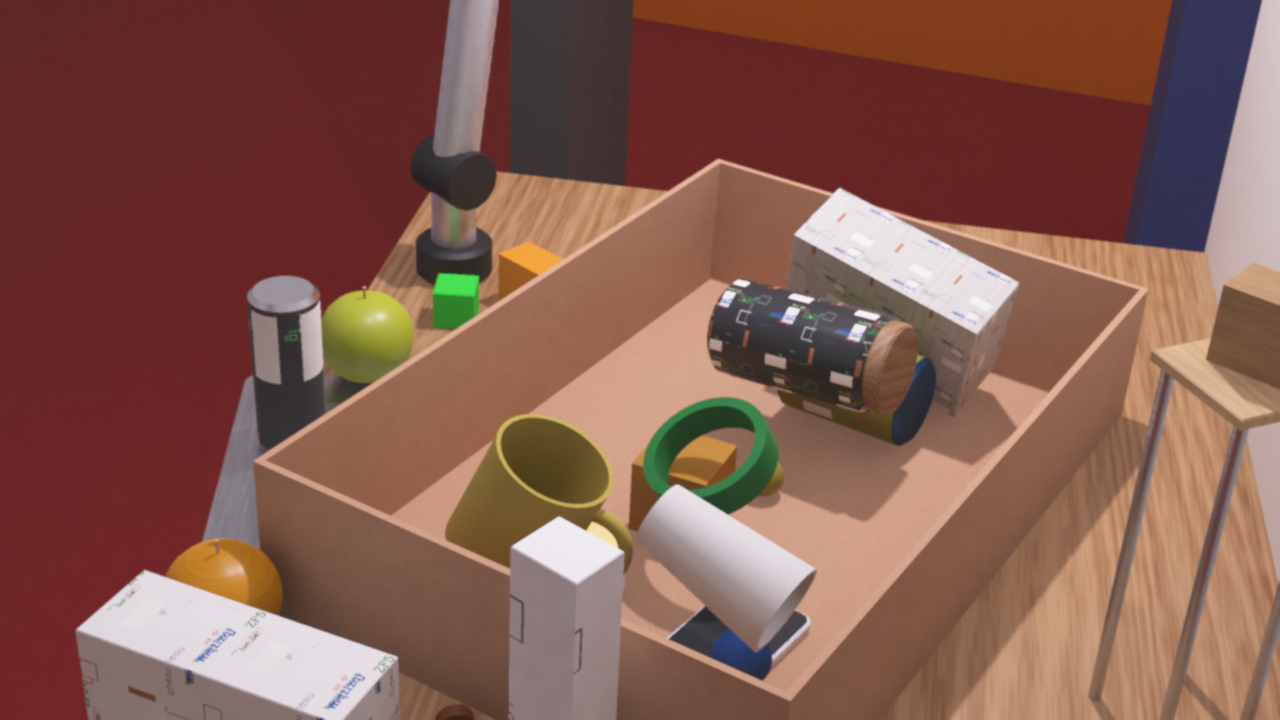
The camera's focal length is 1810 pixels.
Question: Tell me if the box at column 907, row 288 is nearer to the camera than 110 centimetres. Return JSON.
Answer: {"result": false}

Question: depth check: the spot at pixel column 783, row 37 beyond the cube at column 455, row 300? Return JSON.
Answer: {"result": true}

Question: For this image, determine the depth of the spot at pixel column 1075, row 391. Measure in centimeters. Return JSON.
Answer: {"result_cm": 135}

